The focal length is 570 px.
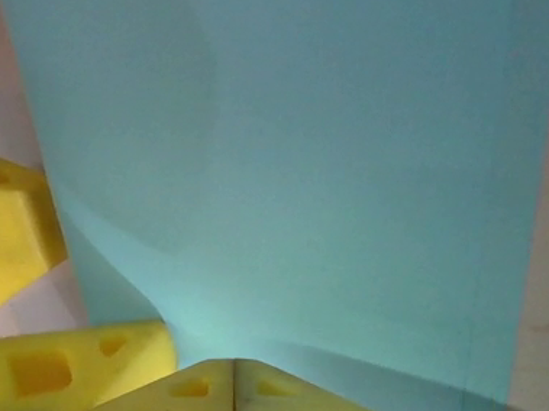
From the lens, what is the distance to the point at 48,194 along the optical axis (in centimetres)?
16.1

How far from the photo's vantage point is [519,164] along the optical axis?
2.89 inches

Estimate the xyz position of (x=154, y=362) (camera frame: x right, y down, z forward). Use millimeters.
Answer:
(-25, 32, 117)

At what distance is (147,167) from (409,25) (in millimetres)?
69

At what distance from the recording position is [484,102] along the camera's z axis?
7.3 centimetres

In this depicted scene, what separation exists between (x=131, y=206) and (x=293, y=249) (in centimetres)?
4.6

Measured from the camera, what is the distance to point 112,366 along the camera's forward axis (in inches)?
4.05

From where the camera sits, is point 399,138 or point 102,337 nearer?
point 399,138

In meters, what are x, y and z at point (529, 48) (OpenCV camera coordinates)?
(0.029, -0.018, 0.067)

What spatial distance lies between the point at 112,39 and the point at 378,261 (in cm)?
7.0

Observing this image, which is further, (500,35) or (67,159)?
(67,159)

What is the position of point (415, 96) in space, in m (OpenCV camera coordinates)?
(0.019, -0.015, 0.079)

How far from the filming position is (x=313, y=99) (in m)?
0.090

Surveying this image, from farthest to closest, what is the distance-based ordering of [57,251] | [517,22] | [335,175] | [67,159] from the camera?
[57,251]
[67,159]
[335,175]
[517,22]

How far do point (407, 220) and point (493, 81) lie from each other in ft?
0.082

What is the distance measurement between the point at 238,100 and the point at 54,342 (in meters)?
0.056

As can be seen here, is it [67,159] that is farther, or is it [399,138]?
[67,159]

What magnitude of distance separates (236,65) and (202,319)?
6.3cm

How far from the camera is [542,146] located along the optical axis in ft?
0.232

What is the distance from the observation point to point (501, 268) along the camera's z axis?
0.081 meters

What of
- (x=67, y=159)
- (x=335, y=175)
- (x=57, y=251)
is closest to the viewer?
(x=335, y=175)

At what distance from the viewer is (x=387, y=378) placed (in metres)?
0.105

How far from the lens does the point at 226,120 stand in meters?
0.105
